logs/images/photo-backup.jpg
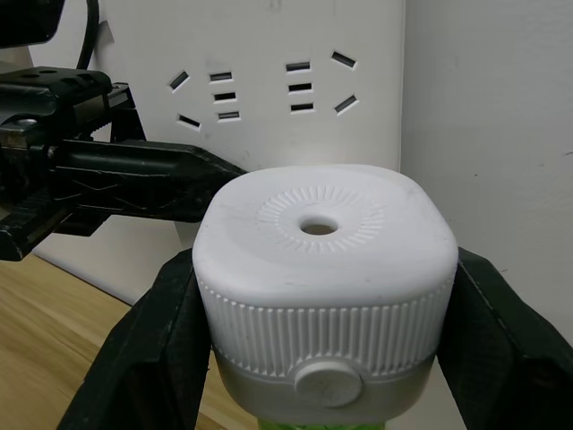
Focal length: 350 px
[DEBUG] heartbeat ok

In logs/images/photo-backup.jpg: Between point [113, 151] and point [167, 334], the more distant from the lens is point [113, 151].
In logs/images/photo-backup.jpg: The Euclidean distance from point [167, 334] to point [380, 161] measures 9 cm.
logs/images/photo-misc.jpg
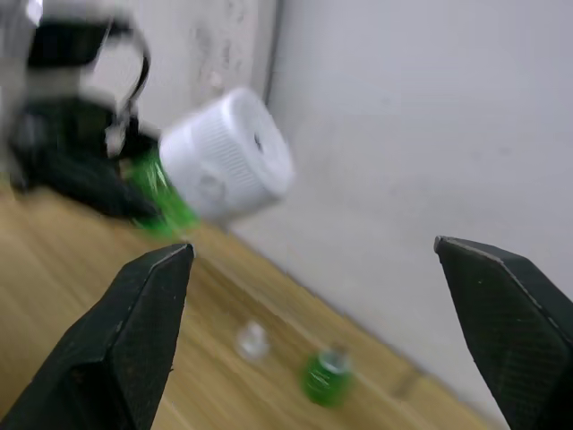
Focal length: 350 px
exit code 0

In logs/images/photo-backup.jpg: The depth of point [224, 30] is 10 cm.
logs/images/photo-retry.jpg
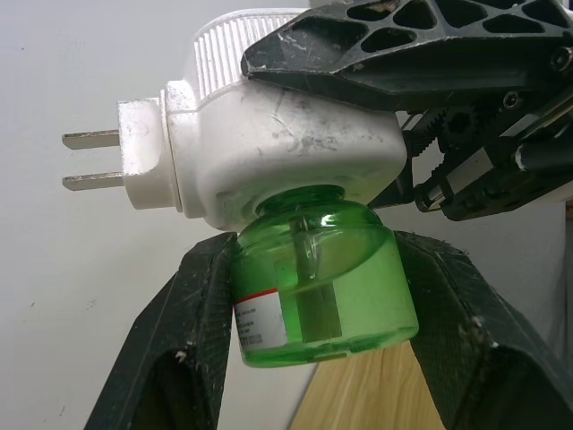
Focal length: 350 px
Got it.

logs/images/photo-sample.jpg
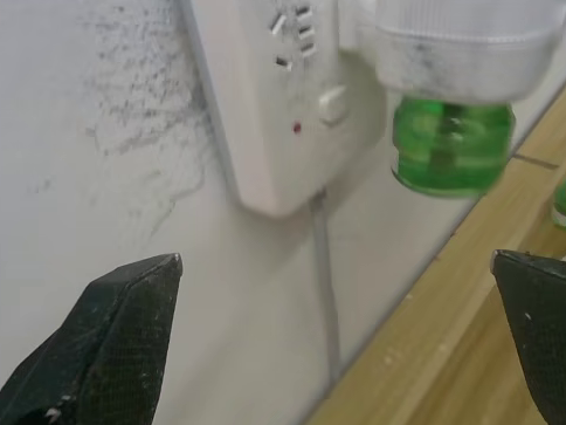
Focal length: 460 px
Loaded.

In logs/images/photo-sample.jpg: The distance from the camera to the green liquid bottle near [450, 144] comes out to 17 cm.
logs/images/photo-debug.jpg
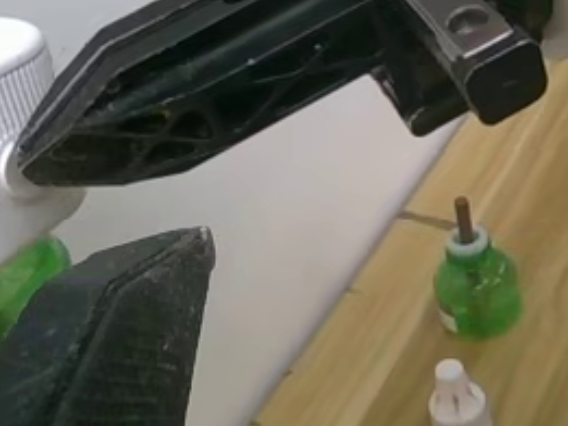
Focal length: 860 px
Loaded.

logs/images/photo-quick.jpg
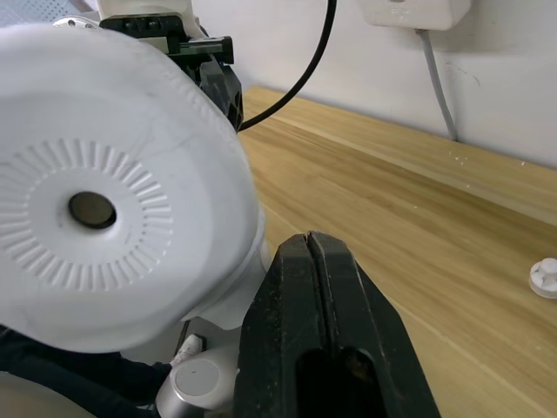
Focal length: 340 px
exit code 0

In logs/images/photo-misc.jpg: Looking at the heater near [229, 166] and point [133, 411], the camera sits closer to point [133, 411].
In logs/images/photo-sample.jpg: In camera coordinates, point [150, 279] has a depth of 8 cm.
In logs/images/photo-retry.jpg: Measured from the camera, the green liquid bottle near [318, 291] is 7 cm away.
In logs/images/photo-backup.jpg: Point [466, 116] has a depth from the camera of 15 cm.
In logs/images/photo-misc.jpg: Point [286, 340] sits 36 cm from the camera.
